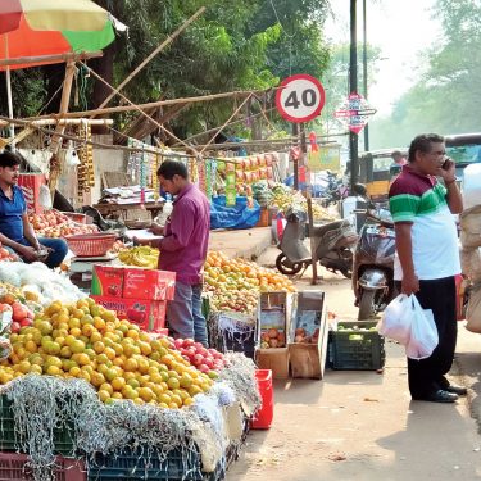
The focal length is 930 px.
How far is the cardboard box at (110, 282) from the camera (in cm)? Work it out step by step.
Edges: (91, 280), (123, 280)
True size ~ 24.4 cm
Apparent size = 123 - 91 = 32 px
Depth = focal length * true size / apparent size = 930 * 24.4 / 32 = 709.1 cm
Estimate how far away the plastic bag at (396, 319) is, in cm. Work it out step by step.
Edges: (403, 293), (393, 341)
True size ~ 34.9 cm
Apparent size = sqrt((403 - 393)**2 + (341 - 293)**2) = 49 px
Depth = focal length * true size / apparent size = 930 * 34.9 / 49 = 662.4 cm
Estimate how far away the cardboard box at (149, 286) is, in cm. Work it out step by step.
Edges: (124, 282), (174, 286)
True size ~ 37.2 cm
Apparent size = sqrt((174 - 124)**2 + (286 - 282)**2) = 50 px
Depth = focal length * true size / apparent size = 930 * 37.2 / 50 = 691.9 cm
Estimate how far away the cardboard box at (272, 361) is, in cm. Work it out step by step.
Edges: (256, 362), (289, 362)
True size ~ 28.8 cm
Apparent size = 289 - 256 = 33 px
Depth = focal length * true size / apparent size = 930 * 28.8 / 33 = 811.6 cm
